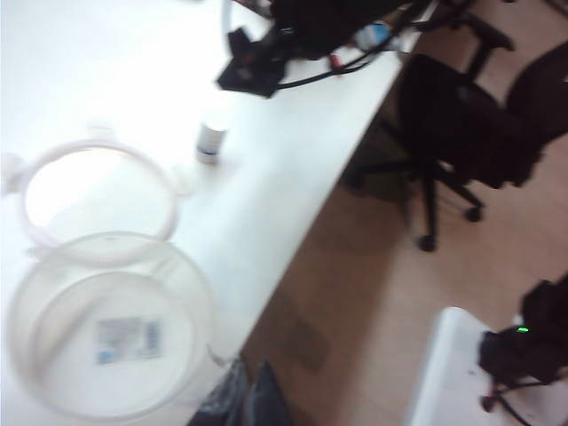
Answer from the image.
- I need to know: is the black office chair near x=452, y=124 nearer the camera than the box near x=106, y=337 is?
= Nope.
- I need to know: is the point at x=481, y=181 nearer the camera than the point at x=128, y=269 is?
= Nope.
- I need to know: is the point at x=495, y=68 nearer the camera than the point at x=50, y=15 is?
= Nope.
- I need to know: is the point at x=303, y=254 nearer the camera than the point at x=87, y=359 is?
= Nope.
- Please report the distance between the lens and the point at x=367, y=351. Report lengths in meters.
= 1.35
- Could you work out the distance between the box near x=106, y=337 and the point at x=128, y=269? Report lengths in meters.
= 0.07
